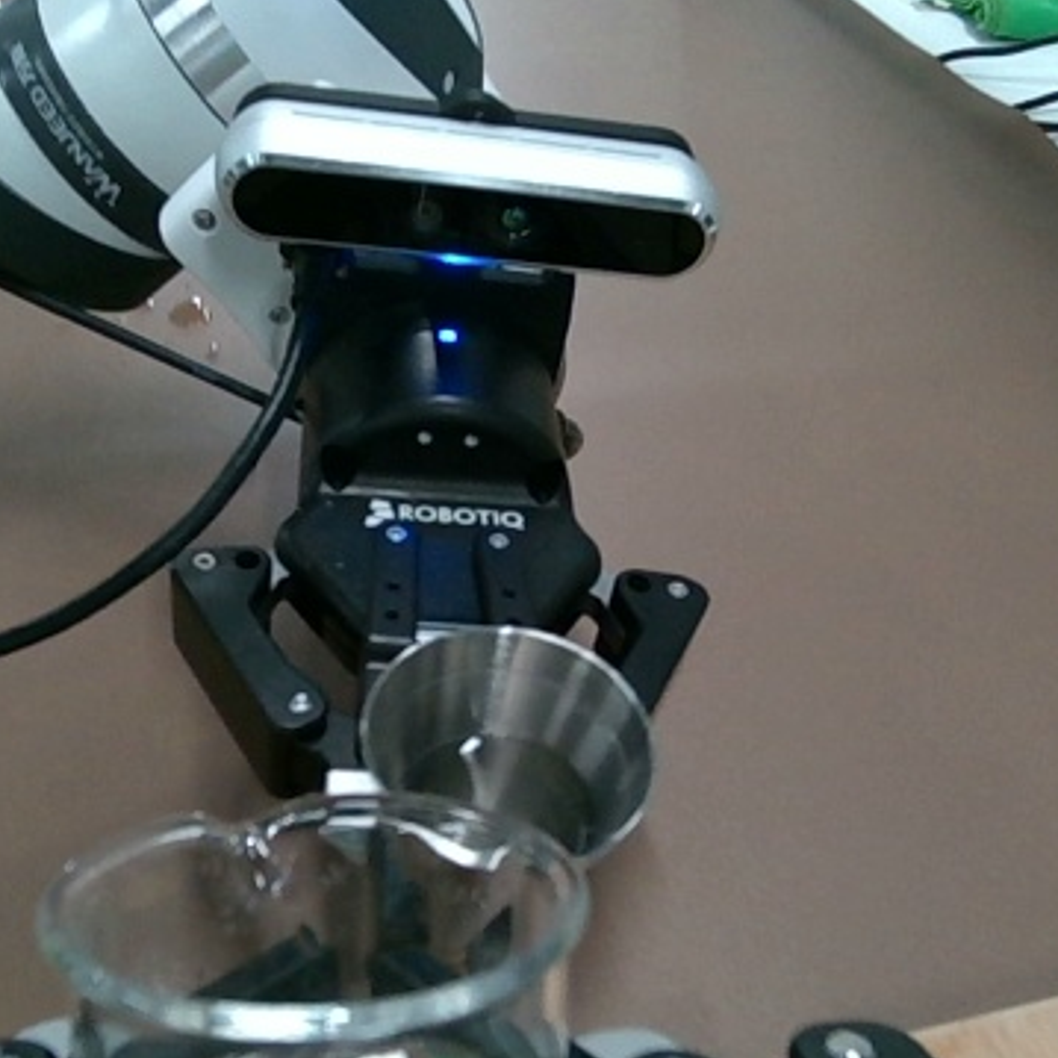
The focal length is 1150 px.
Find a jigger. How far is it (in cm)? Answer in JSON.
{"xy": [505, 735], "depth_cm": 22.5}
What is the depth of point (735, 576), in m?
0.403
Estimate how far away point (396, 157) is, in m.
0.239
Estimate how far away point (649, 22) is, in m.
0.833
